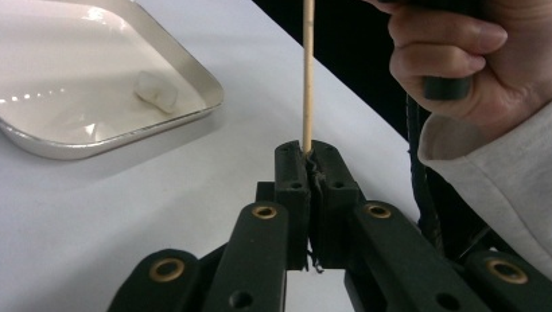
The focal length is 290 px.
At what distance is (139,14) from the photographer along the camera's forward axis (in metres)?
0.255

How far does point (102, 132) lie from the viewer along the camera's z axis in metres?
0.171

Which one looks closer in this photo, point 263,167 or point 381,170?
point 263,167

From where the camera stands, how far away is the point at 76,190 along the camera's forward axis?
14.2cm

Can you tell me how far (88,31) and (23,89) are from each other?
8.6 cm

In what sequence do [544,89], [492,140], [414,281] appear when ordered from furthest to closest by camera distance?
[492,140] → [544,89] → [414,281]

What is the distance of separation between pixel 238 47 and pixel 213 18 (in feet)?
0.198

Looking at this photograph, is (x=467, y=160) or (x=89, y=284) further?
(x=467, y=160)

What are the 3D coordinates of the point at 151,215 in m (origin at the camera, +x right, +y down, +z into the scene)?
(-0.066, 0.032, 0.155)

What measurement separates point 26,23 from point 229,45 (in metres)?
0.204

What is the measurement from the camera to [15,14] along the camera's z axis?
0.192 m

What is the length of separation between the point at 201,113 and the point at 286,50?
29.6 cm

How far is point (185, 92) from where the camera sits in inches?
9.45

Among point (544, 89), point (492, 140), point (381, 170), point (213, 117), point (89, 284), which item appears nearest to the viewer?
point (89, 284)

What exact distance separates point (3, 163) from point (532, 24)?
0.270m

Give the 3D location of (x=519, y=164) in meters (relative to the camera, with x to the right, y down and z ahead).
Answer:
(0.163, 0.006, 0.195)

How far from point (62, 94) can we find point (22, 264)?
10.2cm

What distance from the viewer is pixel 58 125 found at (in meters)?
0.158

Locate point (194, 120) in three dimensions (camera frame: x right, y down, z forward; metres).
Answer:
(-0.062, -0.027, 0.224)

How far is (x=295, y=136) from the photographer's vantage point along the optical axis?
30.2 cm

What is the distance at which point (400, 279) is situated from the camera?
0.164 ft

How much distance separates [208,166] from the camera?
0.203 meters
